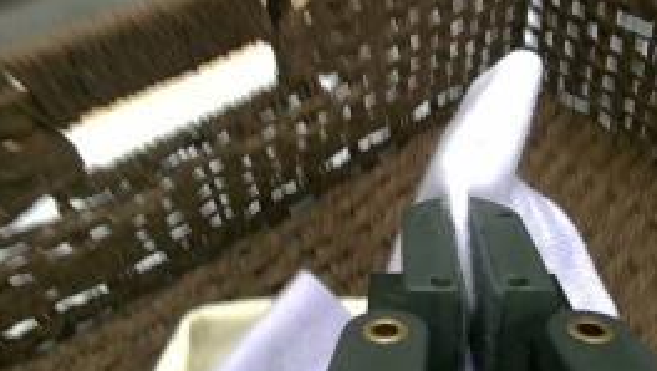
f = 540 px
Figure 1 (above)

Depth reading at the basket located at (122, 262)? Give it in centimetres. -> about 22.2 centimetres
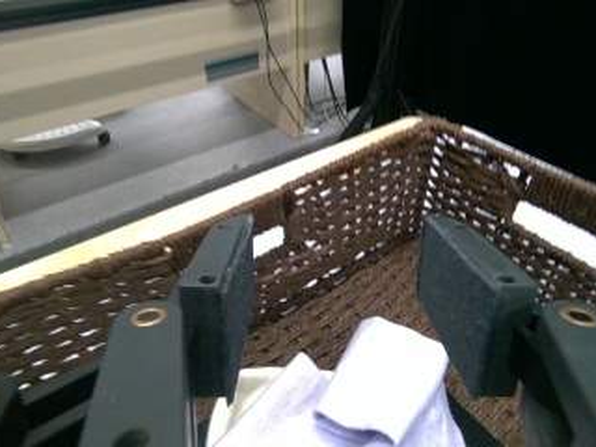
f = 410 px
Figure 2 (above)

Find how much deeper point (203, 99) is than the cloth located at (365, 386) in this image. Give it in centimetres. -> about 193.2 centimetres
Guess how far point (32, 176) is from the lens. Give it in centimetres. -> about 161.9 centimetres
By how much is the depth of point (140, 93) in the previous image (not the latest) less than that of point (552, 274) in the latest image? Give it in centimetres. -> 10.1 centimetres
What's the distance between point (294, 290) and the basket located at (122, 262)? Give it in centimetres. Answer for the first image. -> about 8.8 centimetres
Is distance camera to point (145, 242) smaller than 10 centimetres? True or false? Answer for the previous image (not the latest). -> false
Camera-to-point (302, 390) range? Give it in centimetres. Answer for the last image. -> about 22.6 centimetres
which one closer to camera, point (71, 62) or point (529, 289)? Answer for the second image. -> point (529, 289)
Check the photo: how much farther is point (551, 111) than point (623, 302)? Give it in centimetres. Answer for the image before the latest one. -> about 7.6 centimetres
